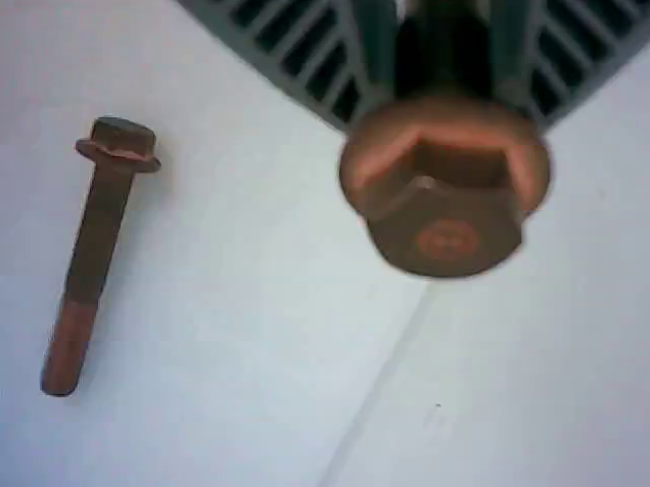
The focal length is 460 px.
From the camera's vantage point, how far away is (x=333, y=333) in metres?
0.249

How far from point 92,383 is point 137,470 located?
5.2cm

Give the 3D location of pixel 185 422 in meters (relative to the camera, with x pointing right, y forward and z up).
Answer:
(-0.074, 0.246, -0.095)

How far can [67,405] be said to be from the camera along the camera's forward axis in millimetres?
253

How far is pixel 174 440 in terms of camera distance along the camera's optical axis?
0.245 meters

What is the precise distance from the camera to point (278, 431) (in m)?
0.242

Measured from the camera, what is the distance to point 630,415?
231 millimetres

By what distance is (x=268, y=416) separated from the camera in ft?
0.799

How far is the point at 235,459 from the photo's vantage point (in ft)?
0.792

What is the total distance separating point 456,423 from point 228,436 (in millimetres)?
118

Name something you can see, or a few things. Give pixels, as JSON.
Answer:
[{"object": "copper bolt", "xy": [445, 193]}]

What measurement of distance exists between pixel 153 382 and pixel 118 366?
2.2cm

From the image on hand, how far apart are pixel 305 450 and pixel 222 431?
0.147ft

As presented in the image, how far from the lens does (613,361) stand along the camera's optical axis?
0.236m

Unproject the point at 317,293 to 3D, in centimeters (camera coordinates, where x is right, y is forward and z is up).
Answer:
(-0.4, 25.4, -2.8)
